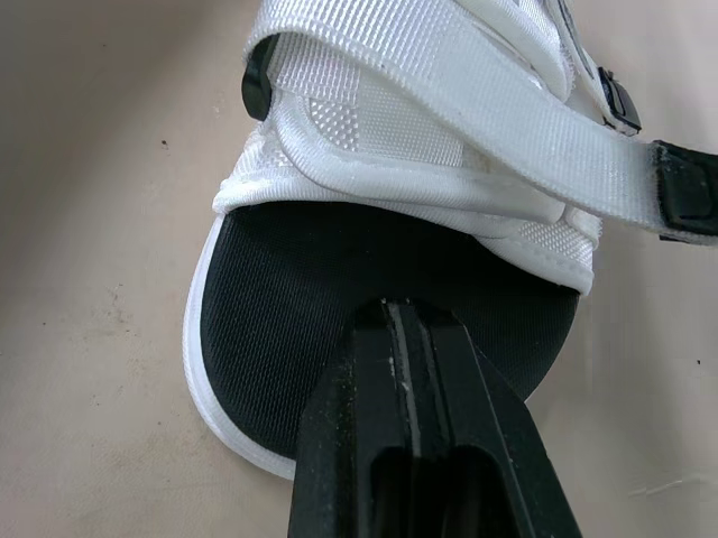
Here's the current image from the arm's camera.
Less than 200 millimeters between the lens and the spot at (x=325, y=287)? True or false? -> True.
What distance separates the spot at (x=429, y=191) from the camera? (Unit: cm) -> Approximately 8.5 centimeters.
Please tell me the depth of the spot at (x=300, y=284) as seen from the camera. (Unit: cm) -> Approximately 9.8 centimeters.
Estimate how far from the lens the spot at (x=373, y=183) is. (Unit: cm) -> Approximately 8.2 centimeters.
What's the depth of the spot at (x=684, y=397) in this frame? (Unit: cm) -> Approximately 15.7 centimeters.
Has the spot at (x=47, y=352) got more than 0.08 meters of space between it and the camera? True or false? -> True.
